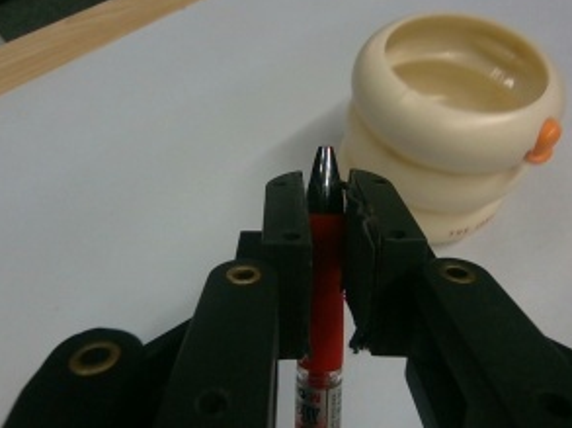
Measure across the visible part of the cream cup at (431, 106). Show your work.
Real span ≈ 9.6 cm
Edges: (360, 53), (520, 172)
Span in pixels = √((520 − 360)² + (172 − 53)²) = 199 px
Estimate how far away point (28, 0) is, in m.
1.557
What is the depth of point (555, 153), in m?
0.304
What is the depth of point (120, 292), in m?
0.237
